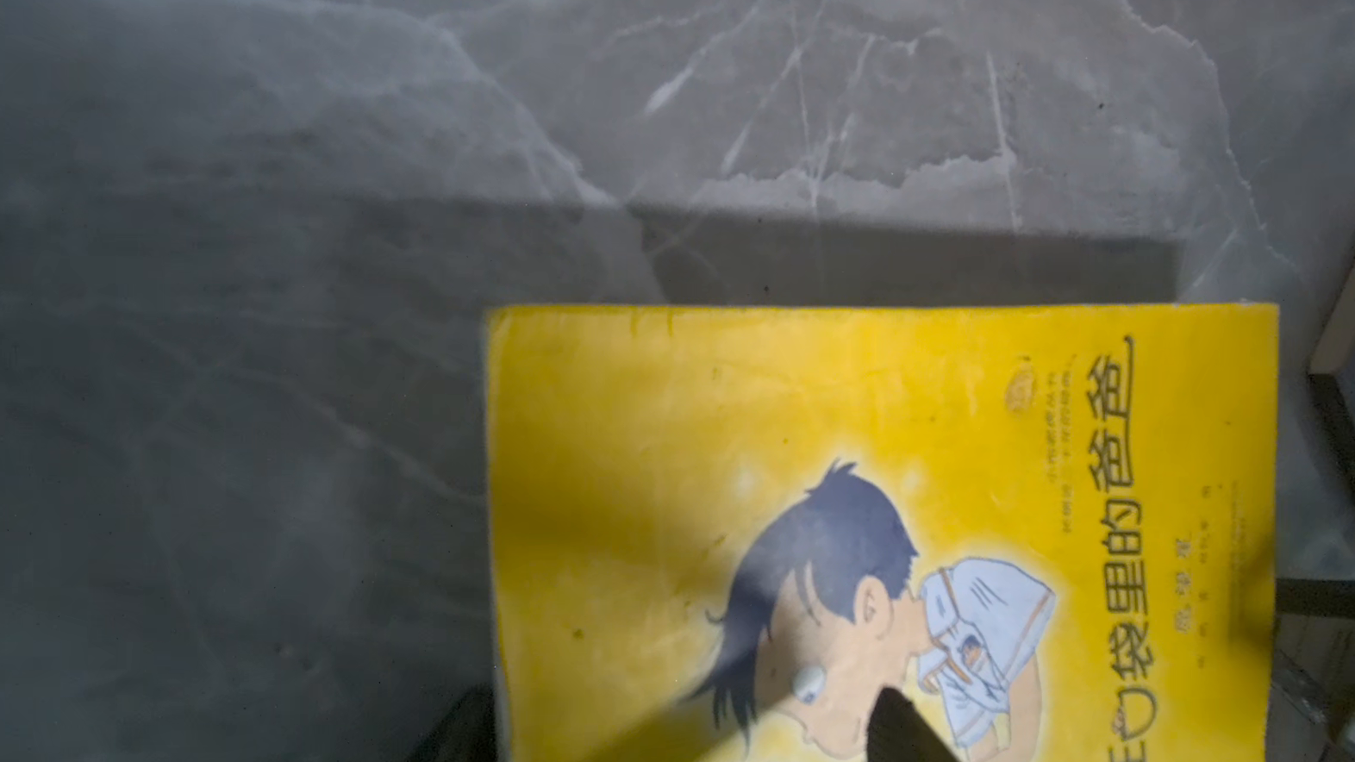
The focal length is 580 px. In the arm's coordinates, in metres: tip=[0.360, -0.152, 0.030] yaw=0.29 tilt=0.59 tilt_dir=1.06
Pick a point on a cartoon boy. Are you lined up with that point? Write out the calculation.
Cartoon boy: pixel (828, 629)
Spot straight below the gripper: (684, 727)
Error right in the image ~ 0.027 m
Error up in the image ~ 0.011 m
Image right, in the arm's axes = (cos(yaw), sin(yaw)) = (cos(0.29), sin(0.29)) = (0.958, 0.286)
Image up, in the arm's axes = (-sin(yaw), cos(yaw)) = (-0.286, 0.958)
Move = error right * image right + error up * image up = 0.027 * (0.958, 0.286) + 0.011 * (-0.286, 0.958) = (0.023, 0.018) m
New position = tip + move = (0.360, -0.152) + (0.023, 0.018) = (0.383, -0.134) m
Distance to move = sqrt(0.023**2 + 0.018**2) = 0.029 m
Lined up (within 0.02 m)? 0.029 >= 0.02, so no
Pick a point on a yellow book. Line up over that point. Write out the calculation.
Yellow book: pixel (811, 507)
Spot straight below the gripper: (684, 727)
Error right in the image ~ 0.022 m
Error up in the image ~ 0.032 m
Image right, in the arm's axes = (cos(yaw), sin(yaw)) = (cos(0.29), sin(0.29)) = (0.958, 0.286)
Image up, in the arm's axes = (-sin(yaw), cos(yaw)) = (-0.286, 0.958)
Move = error right * image right + error up * image up = 0.022 * (0.958, 0.286) + 0.032 * (-0.286, 0.958) = (0.012, 0.037) m
New position = tip + move = (0.360, -0.152) + (0.012, 0.037) = (0.372, -0.115) m
Distance to move = sqrt(0.012**2 + 0.037**2) = 0.039 m
Lined up to begin with (within 0.02 m)? 0.039 >= 0.02, so no
